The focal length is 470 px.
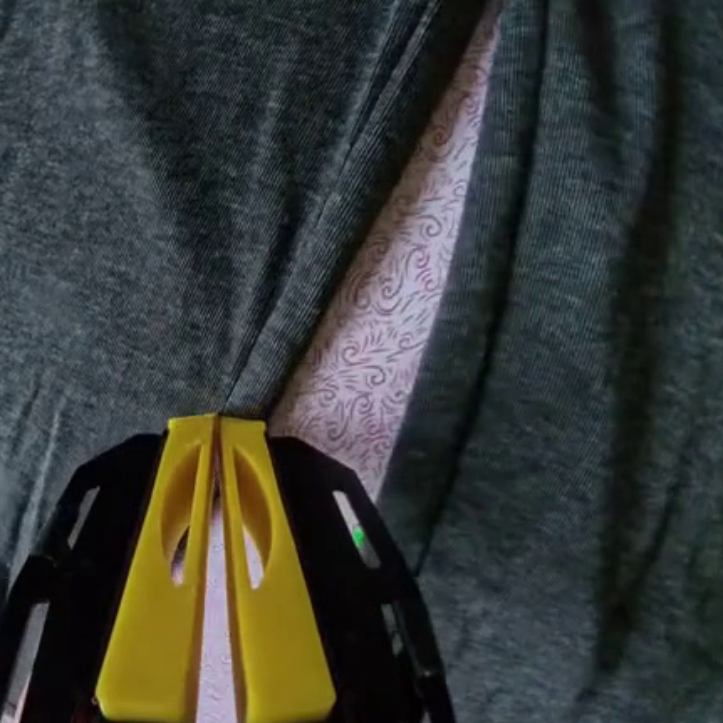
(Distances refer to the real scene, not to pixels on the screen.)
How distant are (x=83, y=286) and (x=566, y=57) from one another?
0.583 feet

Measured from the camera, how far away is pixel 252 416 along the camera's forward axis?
152 millimetres

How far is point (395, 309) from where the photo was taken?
147 mm

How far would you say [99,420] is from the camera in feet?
0.526

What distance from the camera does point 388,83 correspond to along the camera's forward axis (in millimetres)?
130

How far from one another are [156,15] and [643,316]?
184mm

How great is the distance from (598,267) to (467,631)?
0.432 feet

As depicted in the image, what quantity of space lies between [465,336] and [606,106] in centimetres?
8.5

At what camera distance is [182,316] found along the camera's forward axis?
0.151 metres

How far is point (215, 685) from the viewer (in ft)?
0.587

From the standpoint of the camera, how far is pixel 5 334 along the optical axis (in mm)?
156

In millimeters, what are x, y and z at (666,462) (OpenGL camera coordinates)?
(106, -29, -144)

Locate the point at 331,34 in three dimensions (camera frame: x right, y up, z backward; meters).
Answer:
(-0.004, 0.102, -0.131)

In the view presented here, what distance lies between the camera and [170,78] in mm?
135

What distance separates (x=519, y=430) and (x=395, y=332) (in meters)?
0.049

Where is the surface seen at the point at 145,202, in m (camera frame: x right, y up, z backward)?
(-0.070, 0.056, -0.144)

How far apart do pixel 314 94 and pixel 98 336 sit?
0.112 meters

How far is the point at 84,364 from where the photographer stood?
0.513 ft
